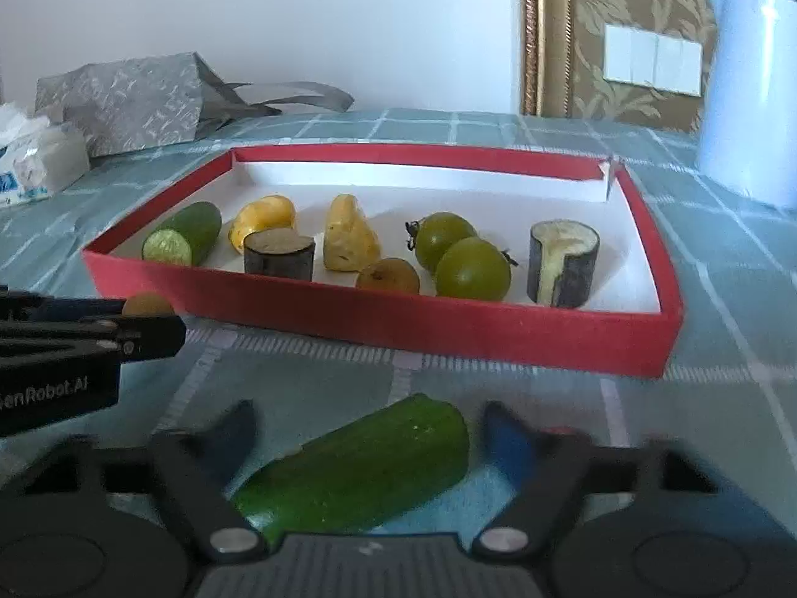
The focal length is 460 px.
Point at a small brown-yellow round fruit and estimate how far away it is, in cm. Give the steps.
Pixel: (388, 273)
Edges: (360, 271), (419, 277)
Apparent span = √((419 - 360)² + (277 - 271)²) = 59 px
True span ≈ 2.7 cm
Distance from the camera = focal length · true span / apparent span = 460 · 2.7 / 59 = 21.1 cm
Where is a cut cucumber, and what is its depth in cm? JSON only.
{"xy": [357, 477], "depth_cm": 11.1}
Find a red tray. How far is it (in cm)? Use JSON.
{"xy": [628, 326], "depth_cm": 16.0}
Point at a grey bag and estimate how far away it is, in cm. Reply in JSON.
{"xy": [137, 103], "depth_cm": 51.2}
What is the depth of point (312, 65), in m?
0.746
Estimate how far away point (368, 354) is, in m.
0.204
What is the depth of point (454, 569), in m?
0.051
